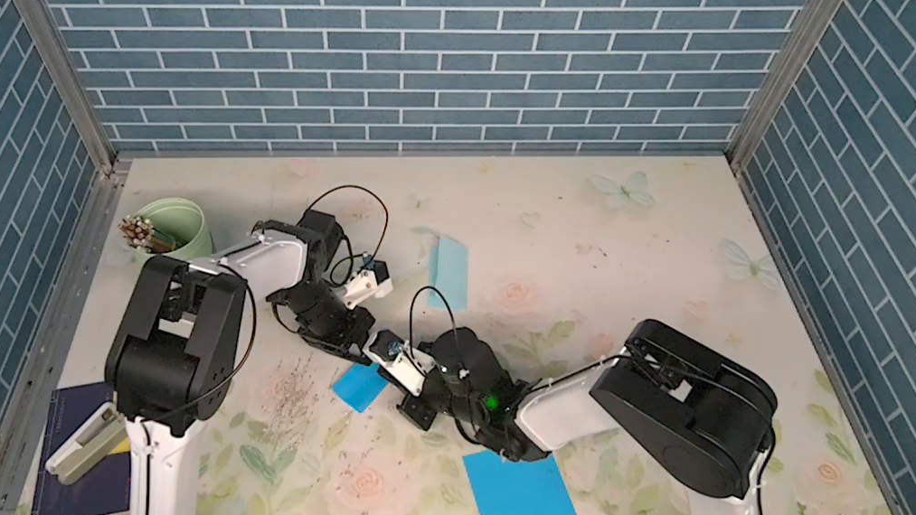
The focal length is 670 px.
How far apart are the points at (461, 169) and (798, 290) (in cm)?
59.9
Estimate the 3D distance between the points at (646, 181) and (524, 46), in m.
0.346
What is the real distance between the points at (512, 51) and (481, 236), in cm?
30.9
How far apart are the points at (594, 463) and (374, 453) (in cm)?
29.0
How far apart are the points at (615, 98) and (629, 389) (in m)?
0.747
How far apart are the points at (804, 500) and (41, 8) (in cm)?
127.0
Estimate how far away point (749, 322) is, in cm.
102.6
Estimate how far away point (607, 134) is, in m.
1.242
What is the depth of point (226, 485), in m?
0.859
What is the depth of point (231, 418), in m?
0.910
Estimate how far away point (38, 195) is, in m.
1.055
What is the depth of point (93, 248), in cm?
112.4
